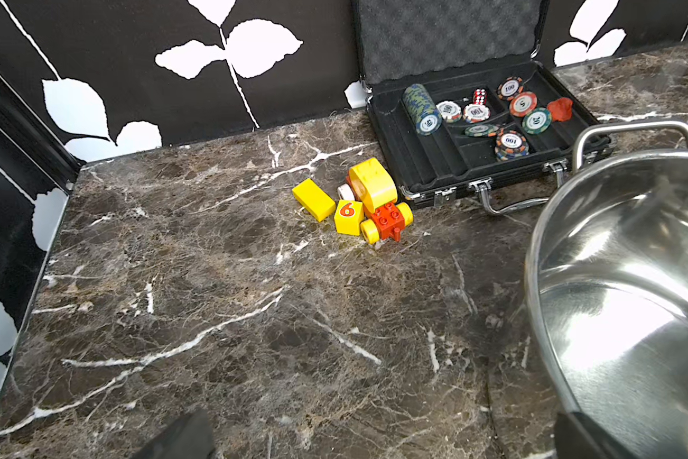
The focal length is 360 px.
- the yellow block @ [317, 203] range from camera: 0.456 metres
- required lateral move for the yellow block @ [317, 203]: left
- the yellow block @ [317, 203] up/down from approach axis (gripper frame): down 0.094 metres
